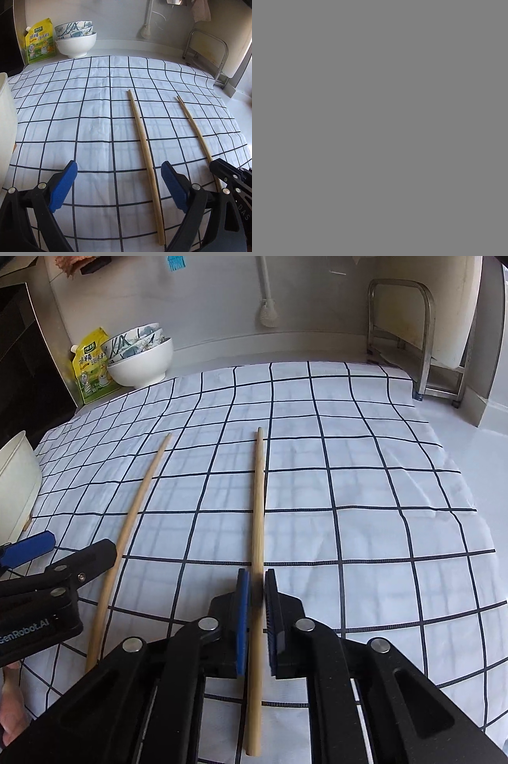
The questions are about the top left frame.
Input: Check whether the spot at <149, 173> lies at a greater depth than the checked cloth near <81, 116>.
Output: No
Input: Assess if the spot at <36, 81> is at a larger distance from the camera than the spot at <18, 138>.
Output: Yes
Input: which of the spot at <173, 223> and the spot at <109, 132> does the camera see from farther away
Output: spot at <109, 132>
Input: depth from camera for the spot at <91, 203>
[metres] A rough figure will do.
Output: 0.10
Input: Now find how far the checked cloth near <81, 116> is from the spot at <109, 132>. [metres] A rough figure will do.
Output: 0.05
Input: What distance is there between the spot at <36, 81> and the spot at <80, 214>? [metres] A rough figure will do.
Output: 0.29
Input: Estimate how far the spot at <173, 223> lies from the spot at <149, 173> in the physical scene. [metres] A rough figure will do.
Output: 0.07
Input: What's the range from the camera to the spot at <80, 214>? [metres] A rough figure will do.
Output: 0.09
